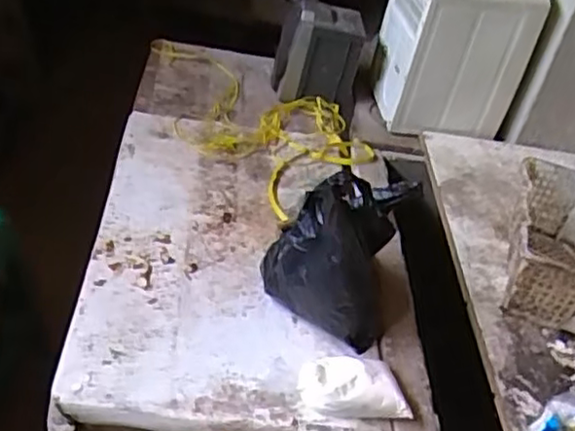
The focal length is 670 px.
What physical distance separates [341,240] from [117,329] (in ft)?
1.334

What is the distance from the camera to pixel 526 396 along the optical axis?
3.846 ft

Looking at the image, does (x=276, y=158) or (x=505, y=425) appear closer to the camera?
(x=505, y=425)

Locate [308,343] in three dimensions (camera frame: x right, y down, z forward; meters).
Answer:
(0.036, 0.227, 1.210)

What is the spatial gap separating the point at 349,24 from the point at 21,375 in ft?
4.251

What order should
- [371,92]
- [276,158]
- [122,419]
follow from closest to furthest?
[122,419]
[276,158]
[371,92]

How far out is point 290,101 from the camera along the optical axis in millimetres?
1884

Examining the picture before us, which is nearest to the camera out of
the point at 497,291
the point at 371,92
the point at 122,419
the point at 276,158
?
the point at 122,419

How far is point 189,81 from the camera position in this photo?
1.869 m

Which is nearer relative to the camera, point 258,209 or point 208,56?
point 258,209

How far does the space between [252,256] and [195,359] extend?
11.51 inches

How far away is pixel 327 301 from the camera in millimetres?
1155

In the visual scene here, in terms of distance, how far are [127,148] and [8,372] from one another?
651 millimetres

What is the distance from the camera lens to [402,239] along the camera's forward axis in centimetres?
145.6

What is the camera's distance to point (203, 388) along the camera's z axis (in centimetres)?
108.1

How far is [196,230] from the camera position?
1.360 meters

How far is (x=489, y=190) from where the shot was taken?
5.527 feet

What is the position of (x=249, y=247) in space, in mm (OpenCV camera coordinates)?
(-78, 64, 1362)

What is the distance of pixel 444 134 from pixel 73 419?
48.04 inches

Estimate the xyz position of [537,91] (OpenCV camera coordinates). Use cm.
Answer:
(64.1, -32.0, 177.2)

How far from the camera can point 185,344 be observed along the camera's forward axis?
1.138 metres

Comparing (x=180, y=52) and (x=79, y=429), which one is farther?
(x=180, y=52)

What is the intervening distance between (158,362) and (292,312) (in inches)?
10.36
